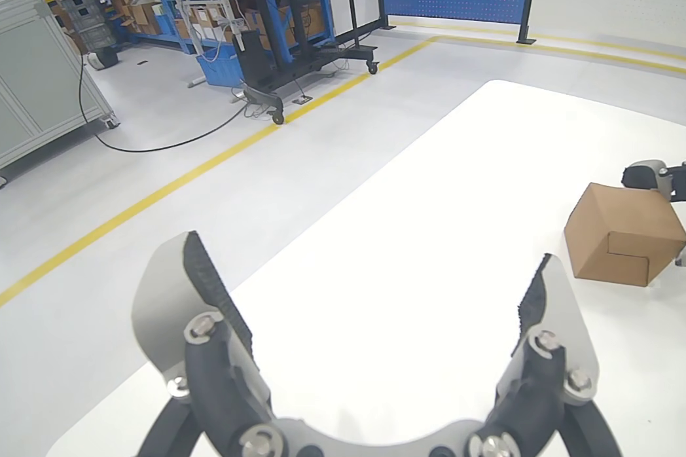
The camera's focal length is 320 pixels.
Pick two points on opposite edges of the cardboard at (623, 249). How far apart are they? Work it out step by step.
True span ≈ 10.6 cm
Edges: (620, 283), (631, 189)
Span in the image = sqrt((631 - 620)^2 + (283 - 189)^2) = 95 px
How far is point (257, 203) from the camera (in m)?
1.476
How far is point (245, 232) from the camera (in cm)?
134.3
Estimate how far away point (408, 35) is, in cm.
316.3
